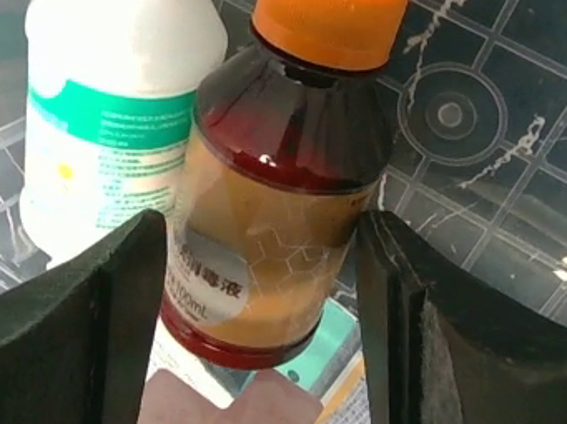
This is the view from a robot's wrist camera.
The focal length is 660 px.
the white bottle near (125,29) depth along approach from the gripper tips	24 mm
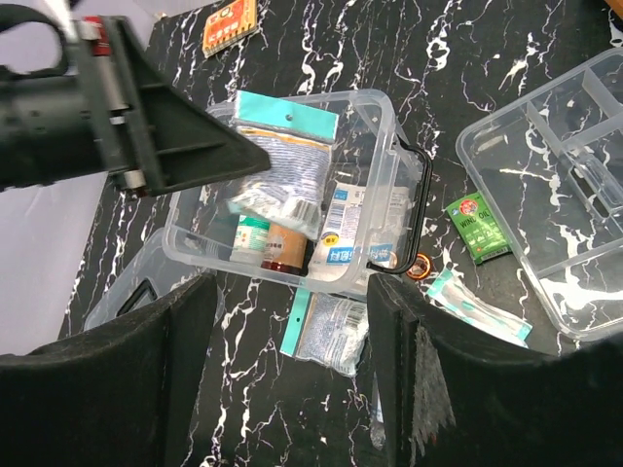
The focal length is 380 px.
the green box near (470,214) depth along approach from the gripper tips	146 mm
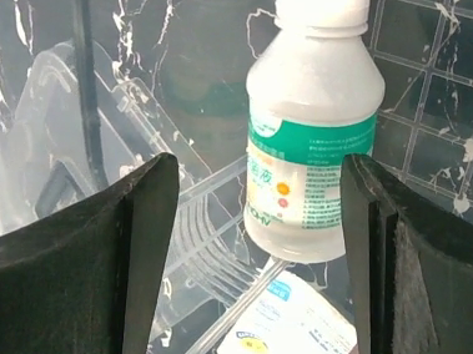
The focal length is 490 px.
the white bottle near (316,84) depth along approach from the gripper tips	19 mm
